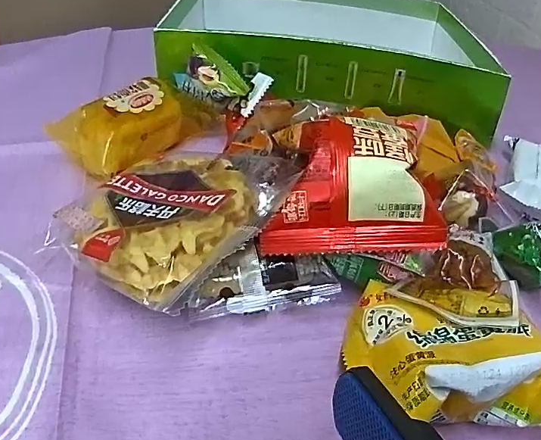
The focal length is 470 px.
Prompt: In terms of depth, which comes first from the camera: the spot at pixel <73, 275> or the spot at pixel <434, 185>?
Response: the spot at pixel <73, 275>

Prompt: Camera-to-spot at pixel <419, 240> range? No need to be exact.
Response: 197mm

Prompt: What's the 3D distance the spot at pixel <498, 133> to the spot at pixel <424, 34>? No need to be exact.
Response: 138mm

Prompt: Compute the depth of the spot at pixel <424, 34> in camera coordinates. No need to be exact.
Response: 449mm

